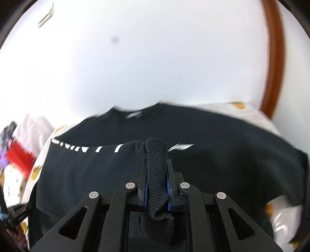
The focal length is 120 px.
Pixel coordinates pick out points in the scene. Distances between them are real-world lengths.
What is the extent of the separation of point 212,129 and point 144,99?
24.0cm

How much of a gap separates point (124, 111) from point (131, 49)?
0.208m

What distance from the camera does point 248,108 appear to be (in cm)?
34.3

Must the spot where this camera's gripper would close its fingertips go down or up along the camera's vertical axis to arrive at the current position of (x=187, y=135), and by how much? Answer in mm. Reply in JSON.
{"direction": "up", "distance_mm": 31}

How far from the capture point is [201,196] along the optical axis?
0.068m

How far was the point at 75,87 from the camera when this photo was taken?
34.8 centimetres

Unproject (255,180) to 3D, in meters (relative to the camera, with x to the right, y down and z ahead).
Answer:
(0.178, 0.089, 0.155)

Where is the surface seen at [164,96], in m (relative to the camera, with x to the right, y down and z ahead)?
(0.020, -0.120, 0.393)

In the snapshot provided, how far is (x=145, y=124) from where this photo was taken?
32.8 centimetres

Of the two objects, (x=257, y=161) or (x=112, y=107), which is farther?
(x=112, y=107)

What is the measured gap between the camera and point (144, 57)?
30.5 centimetres

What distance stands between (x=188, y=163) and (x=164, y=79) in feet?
0.869

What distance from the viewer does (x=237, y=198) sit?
14.7 cm

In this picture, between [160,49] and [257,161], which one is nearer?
[257,161]

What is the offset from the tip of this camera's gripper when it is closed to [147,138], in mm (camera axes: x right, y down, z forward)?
(-29, -22, 163)

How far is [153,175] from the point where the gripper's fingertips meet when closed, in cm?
3.2

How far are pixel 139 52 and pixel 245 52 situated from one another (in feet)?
1.172

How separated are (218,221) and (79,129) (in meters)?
0.439

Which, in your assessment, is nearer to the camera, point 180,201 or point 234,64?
point 180,201

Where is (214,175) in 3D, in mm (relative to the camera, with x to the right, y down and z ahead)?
(99, 78, 190)

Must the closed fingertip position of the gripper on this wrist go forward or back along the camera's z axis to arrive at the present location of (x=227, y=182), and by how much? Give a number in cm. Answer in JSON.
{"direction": "forward", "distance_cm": 4.5}

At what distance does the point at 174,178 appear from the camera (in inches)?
3.61

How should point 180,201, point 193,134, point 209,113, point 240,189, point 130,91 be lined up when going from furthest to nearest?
point 130,91 → point 209,113 → point 193,134 → point 240,189 → point 180,201

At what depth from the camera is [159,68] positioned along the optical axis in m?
0.329

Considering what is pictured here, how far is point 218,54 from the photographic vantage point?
0.287 metres

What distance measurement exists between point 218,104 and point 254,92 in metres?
0.192

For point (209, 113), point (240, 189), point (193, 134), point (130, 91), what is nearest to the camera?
point (240, 189)
